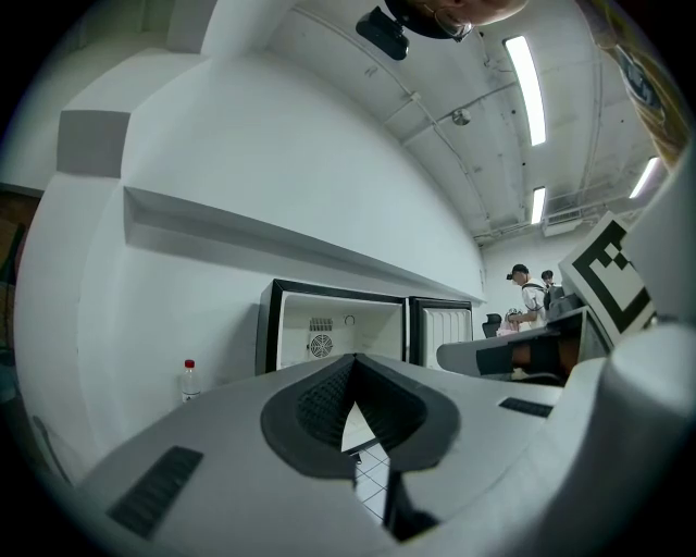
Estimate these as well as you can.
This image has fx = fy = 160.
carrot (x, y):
not in this picture
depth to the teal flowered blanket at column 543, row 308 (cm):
not in the image
